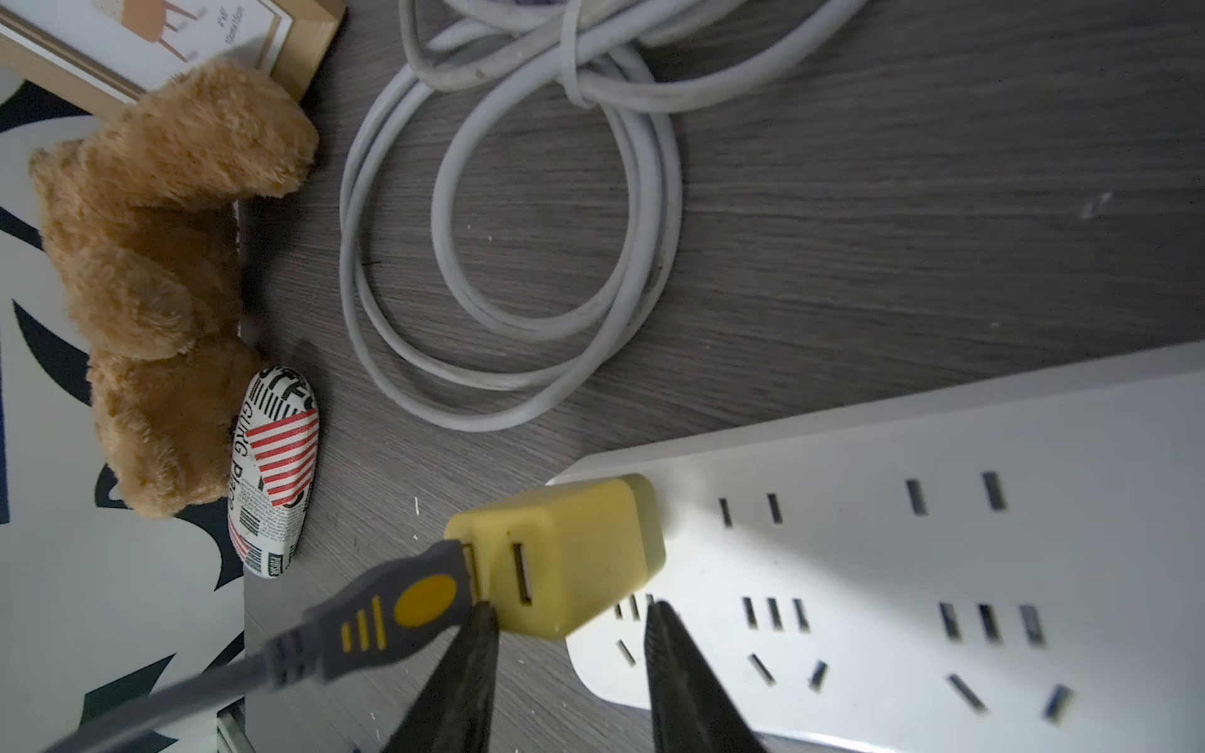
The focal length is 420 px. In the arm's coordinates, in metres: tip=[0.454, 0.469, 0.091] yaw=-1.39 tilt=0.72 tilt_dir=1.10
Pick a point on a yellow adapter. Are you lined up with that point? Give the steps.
Yellow adapter: at (568, 553)
Where the gripper would land if lowered vertically: (583, 620)
Offset right in the image ≈ 0.000 m
Offset up in the image ≈ 0.015 m
Image right, in the arm's axes = (cos(yaw), sin(yaw)) = (cos(-1.39), sin(-1.39)) = (0.180, -0.984)
Image up, in the arm's axes = (-sin(yaw), cos(yaw)) = (0.984, 0.180)
Move = offset right × image right + offset up × image up = 0.000 × (0.180, -0.984) + 0.015 × (0.984, 0.180) = (0.015, 0.003) m
Target = tip + move = (0.454, 0.469) + (0.015, 0.003) = (0.469, 0.472) m
Length of the move = √(0.015² + 0.003²) = 0.015 m
Lined up (within 0.02 m)? 0.015 < 0.02, so yes
